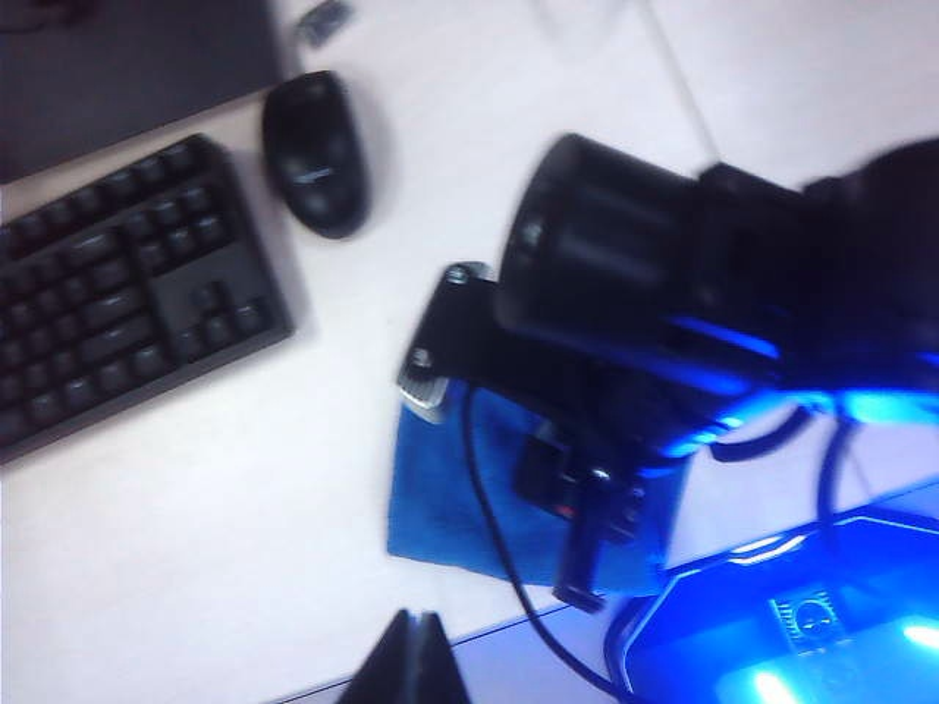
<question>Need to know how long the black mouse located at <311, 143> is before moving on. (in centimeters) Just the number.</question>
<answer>10.6</answer>
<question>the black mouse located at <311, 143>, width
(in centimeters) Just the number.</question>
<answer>5.8</answer>
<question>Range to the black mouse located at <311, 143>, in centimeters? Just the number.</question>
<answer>40.8</answer>
